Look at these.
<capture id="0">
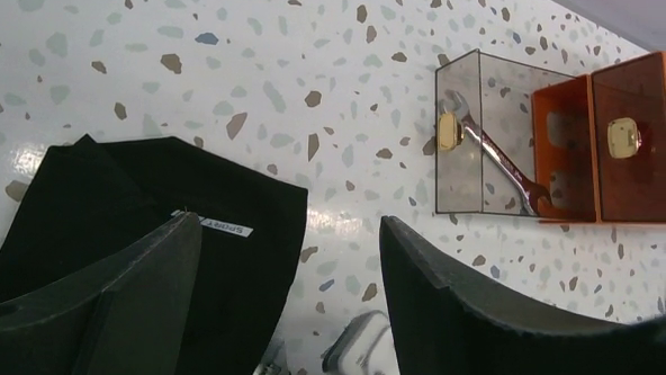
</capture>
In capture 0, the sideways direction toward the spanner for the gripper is right.
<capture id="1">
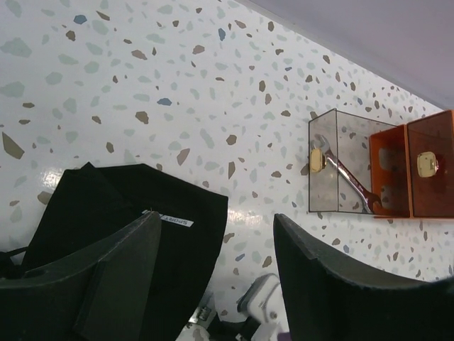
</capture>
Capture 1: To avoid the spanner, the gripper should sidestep left.
